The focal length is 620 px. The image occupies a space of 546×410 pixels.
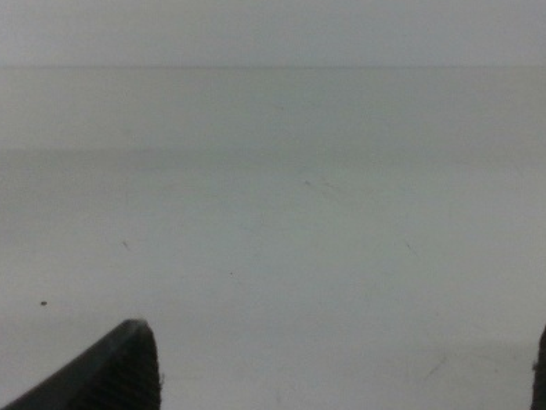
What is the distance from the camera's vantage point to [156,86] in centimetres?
58.6

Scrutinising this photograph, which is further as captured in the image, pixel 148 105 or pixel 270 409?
pixel 148 105

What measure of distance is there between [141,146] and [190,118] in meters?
0.06

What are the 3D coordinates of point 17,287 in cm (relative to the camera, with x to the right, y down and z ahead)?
(-14.4, 4.7, 36.9)

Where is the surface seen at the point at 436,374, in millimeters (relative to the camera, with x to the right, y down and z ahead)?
(80, 83, 304)

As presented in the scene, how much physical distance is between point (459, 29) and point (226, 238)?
35.2 centimetres

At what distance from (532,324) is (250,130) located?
0.897 ft

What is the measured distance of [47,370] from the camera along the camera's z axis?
0.32 meters

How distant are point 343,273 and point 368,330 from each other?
47 millimetres

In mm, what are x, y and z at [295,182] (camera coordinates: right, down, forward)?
(16, -17, 452)

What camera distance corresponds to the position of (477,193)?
434 millimetres

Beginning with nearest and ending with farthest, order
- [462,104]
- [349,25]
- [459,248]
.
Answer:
[459,248] → [462,104] → [349,25]

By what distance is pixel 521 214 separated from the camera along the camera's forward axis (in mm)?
412

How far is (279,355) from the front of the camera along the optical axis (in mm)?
318

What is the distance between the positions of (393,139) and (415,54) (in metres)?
0.16

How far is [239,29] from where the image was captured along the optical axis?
624 millimetres

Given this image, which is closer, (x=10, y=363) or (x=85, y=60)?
(x=10, y=363)

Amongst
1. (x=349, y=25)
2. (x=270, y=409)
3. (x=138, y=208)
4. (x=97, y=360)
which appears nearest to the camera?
(x=97, y=360)

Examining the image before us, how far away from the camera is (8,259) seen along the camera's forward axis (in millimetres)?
388

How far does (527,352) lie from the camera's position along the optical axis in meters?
0.31

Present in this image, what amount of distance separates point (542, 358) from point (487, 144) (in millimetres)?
404

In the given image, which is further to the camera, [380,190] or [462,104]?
[462,104]

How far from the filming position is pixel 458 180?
44.8cm
